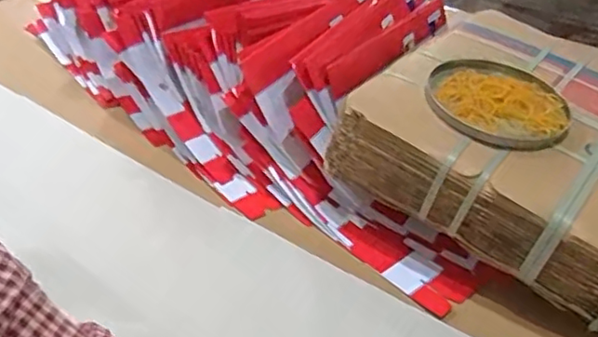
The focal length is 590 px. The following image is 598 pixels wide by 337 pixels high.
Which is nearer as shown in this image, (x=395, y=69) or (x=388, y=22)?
(x=395, y=69)

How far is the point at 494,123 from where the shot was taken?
2.246ft

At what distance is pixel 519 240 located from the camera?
0.616 meters

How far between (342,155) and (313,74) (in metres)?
0.124

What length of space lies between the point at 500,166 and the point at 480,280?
0.486 feet

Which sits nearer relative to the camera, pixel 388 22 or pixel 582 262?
pixel 582 262

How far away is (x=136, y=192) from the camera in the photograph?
824 millimetres

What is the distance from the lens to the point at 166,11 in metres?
0.918

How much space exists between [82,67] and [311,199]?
1.672ft

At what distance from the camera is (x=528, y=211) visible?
59.8 centimetres

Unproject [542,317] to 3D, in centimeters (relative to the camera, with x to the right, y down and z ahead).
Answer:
(26.8, 16.4, 65.6)

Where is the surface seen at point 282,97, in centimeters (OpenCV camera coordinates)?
(-2.2, -9.3, 77.6)

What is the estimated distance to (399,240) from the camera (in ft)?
2.436

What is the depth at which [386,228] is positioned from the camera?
75.3 cm

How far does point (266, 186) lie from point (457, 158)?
270 millimetres

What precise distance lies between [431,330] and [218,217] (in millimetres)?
304

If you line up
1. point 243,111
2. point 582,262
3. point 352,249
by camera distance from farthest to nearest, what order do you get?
1. point 243,111
2. point 352,249
3. point 582,262

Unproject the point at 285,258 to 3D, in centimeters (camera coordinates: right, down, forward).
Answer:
(-1.7, 10.6, 70.4)

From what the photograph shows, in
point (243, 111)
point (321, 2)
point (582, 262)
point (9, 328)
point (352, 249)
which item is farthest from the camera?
point (321, 2)

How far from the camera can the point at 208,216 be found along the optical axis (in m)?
0.772

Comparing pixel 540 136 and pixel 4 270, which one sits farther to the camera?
pixel 540 136

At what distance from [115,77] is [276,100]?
0.344m

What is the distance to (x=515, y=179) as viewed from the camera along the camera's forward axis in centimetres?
62.3
